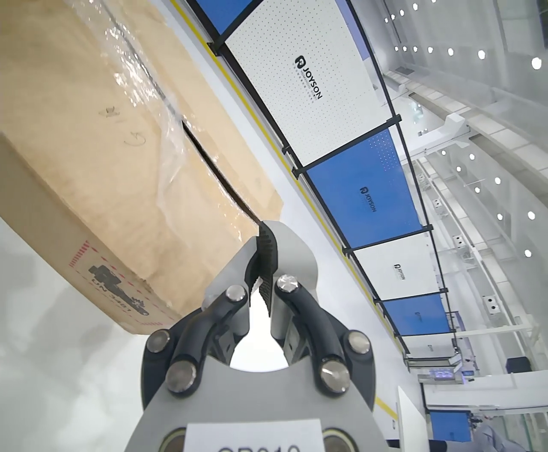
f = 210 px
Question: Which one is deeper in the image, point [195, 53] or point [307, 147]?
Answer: Point [307, 147].

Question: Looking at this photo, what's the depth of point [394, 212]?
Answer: 9ft.

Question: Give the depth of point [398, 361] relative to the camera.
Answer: 13ft.

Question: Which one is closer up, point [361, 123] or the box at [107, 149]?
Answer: The box at [107, 149].

